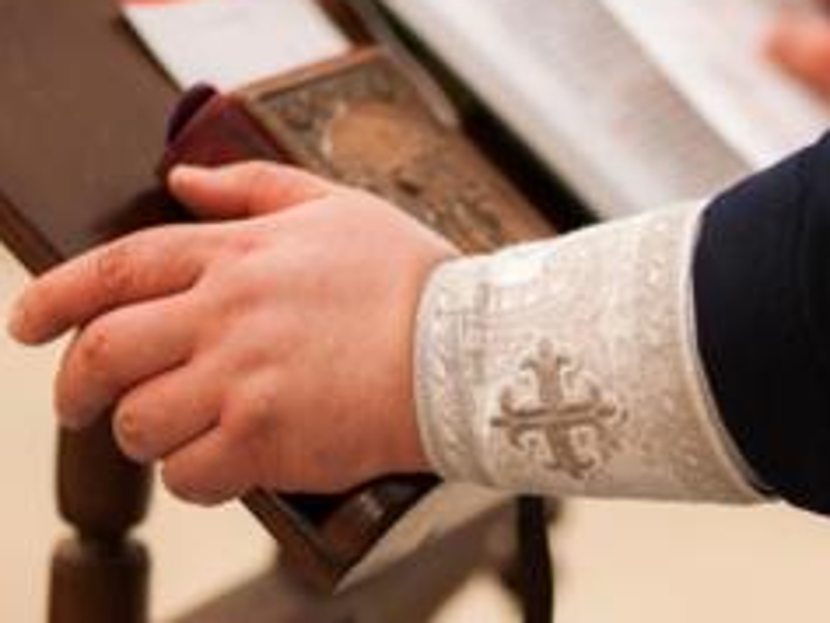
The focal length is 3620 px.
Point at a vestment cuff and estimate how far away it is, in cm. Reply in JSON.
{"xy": [576, 369], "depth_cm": 128.6}
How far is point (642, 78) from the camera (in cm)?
159.6
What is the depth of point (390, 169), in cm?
145.2
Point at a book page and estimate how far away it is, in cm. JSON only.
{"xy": [548, 57], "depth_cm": 155.6}
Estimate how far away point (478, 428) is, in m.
1.296
